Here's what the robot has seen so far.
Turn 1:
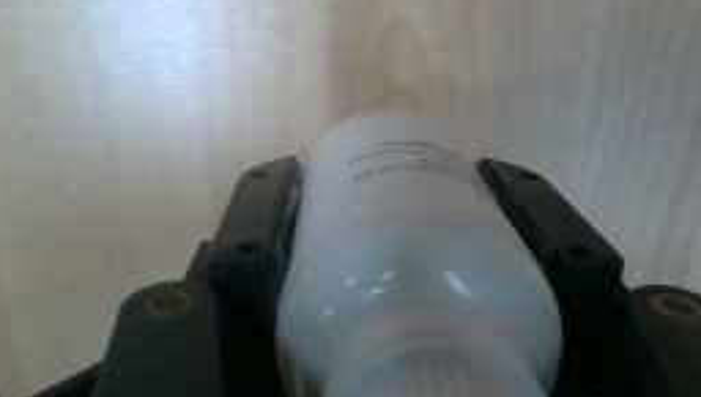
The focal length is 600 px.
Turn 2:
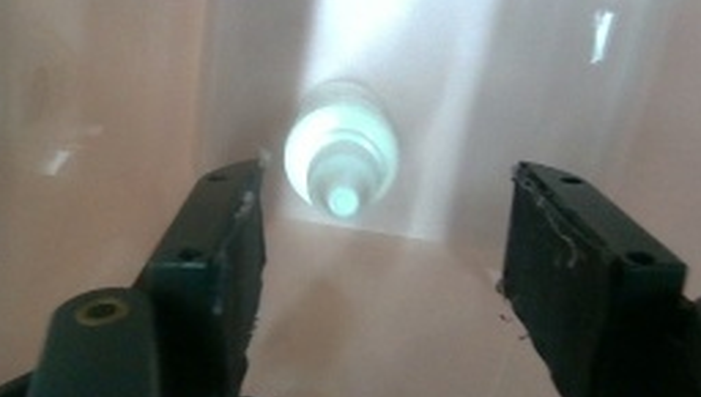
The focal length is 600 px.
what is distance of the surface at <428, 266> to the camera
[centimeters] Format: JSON {"estimate_cm": 21.9}
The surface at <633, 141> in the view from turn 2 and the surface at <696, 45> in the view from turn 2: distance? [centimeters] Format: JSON {"estimate_cm": 3.6}
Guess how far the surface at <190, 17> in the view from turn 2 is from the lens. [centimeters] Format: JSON {"estimate_cm": 18.3}
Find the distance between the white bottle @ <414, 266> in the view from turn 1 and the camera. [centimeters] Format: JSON {"estimate_cm": 7.0}
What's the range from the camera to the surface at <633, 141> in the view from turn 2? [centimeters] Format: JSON {"estimate_cm": 20.6}
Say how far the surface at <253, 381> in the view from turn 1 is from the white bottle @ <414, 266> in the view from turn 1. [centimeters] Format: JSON {"estimate_cm": 2.9}
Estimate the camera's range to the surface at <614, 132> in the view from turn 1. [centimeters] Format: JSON {"estimate_cm": 14.0}
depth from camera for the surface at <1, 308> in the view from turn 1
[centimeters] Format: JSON {"estimate_cm": 16.0}
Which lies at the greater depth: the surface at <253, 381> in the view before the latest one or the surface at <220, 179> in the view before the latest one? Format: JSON {"estimate": "surface at <220, 179> in the view before the latest one"}
